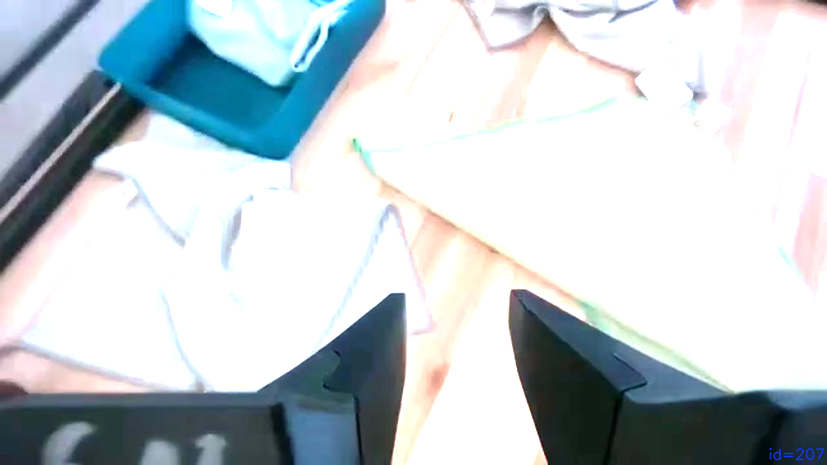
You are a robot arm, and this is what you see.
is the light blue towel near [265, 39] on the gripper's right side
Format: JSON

{"estimate": false}

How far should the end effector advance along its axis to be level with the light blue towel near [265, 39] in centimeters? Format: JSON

{"estimate_cm": 38.8}

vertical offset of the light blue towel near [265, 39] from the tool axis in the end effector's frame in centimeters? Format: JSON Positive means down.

{"down_cm": -10.2}

